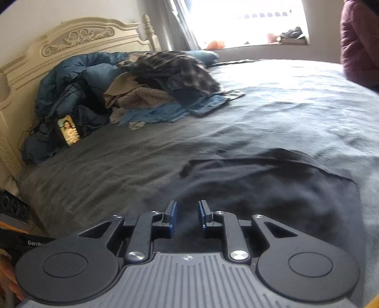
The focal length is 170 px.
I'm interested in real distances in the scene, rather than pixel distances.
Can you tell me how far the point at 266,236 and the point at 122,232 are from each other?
0.07 metres

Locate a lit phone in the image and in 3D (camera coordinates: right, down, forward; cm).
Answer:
(68, 130), at (-54.6, -14.6, 66.6)

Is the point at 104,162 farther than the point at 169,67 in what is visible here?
No

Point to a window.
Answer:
(249, 21)

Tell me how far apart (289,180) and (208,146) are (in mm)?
195

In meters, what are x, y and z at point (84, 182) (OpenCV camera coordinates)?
(-0.251, 0.050, 0.378)

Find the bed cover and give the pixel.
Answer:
[118, 165]

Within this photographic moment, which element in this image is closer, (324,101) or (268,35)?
(324,101)

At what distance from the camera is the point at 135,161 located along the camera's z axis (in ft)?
1.29

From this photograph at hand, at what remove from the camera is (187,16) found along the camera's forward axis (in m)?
1.69

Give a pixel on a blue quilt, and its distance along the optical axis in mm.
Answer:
(70,78), 748 mm

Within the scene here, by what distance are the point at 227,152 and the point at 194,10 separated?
8.809 ft

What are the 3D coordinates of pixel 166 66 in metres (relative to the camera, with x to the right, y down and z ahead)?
(-0.082, -0.372, 0.618)

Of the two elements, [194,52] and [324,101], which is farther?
[194,52]

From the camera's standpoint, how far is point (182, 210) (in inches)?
8.48

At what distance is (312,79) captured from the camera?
22.83 inches

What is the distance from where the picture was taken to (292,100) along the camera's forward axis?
45.0 centimetres

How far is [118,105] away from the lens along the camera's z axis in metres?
0.73

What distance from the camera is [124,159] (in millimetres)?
413

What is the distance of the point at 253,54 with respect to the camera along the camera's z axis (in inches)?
69.10

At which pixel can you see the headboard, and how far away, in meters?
(70,40), 0.878 meters

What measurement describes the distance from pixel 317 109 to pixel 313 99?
8.4cm
